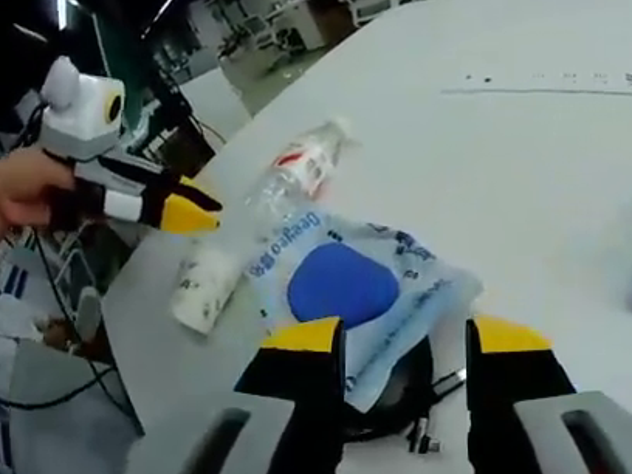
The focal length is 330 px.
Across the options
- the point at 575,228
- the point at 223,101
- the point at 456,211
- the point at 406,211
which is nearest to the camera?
the point at 575,228

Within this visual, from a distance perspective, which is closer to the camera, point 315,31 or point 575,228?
point 575,228

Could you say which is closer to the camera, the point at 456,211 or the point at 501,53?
the point at 456,211

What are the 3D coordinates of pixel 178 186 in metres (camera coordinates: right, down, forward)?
(-0.128, -0.040, 0.282)

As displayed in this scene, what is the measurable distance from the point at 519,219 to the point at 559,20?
0.46m

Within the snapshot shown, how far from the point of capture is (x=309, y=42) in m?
3.84

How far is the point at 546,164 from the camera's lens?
0.23 m

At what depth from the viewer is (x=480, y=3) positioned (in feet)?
1.86

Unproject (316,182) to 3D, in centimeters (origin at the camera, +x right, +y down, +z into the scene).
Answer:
(0.1, -6.2, 36.6)

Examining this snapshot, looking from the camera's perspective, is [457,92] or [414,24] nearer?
[457,92]

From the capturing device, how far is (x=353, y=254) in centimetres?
26.7

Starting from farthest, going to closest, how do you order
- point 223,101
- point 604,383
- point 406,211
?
point 223,101 → point 406,211 → point 604,383

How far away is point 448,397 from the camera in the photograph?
176 millimetres

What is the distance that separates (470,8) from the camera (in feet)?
1.87

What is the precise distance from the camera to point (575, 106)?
0.24 m

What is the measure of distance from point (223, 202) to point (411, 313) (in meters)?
0.39

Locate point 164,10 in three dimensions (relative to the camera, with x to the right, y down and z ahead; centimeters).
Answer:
(-282.1, -346.4, 407.8)

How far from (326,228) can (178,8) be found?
5.83 metres

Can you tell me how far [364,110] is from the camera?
0.46m

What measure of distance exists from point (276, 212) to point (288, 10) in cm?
437.4

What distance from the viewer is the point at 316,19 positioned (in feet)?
11.16

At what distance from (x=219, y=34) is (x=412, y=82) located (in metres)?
5.51

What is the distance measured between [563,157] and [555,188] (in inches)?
1.55
